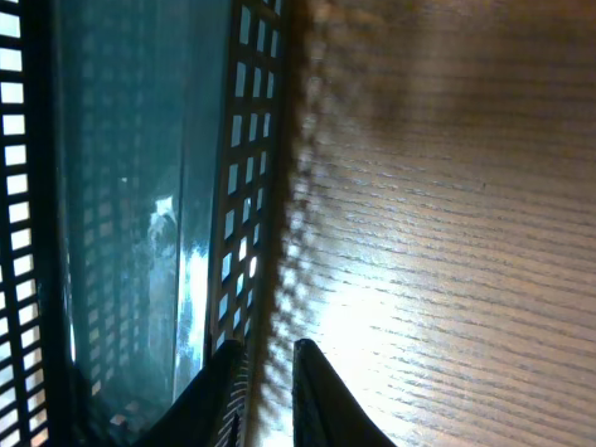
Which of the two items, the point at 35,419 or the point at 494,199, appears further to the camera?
the point at 35,419

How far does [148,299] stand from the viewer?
180 millimetres

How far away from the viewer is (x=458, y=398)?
0.164 meters

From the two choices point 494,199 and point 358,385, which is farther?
point 358,385

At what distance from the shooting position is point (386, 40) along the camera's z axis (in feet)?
0.452

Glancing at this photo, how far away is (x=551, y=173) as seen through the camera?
0.447 ft

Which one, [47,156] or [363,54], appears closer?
[363,54]

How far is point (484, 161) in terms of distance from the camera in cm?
14.0

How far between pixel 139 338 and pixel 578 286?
17.7 cm

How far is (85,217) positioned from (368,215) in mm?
125

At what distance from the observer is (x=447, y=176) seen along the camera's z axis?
144 mm

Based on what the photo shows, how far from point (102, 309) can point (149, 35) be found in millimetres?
125

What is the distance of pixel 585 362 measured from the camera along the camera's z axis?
0.149 metres

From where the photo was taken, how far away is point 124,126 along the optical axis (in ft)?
0.535

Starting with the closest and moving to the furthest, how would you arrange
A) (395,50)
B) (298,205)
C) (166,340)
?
(395,50) → (298,205) → (166,340)

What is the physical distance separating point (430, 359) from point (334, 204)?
0.071 meters

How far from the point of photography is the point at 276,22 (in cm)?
13.3

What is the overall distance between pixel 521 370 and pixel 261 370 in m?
0.103

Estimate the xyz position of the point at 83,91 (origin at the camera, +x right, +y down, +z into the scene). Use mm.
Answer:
(-89, -55, 163)

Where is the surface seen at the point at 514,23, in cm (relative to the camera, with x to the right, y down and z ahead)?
(6.6, -6.1, 12.8)

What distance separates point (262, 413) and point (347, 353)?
5.5 centimetres

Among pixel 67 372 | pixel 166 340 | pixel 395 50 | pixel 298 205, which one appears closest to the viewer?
pixel 395 50

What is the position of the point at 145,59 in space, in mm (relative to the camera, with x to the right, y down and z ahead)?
(-59, -63, 152)
